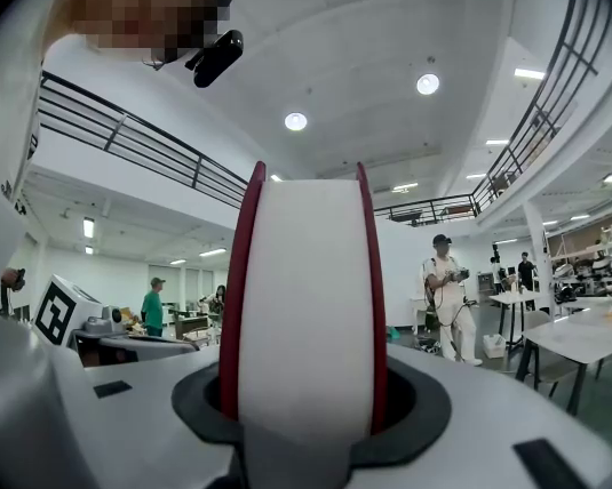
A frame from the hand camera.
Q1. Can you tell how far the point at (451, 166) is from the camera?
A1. 218.5in

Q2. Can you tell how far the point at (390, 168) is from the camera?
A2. 264.2in

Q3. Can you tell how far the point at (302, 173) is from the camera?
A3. 274.6in

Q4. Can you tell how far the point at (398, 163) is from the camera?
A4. 251.1in

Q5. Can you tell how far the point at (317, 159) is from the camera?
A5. 254.9in

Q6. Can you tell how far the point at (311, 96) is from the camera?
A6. 152.1in

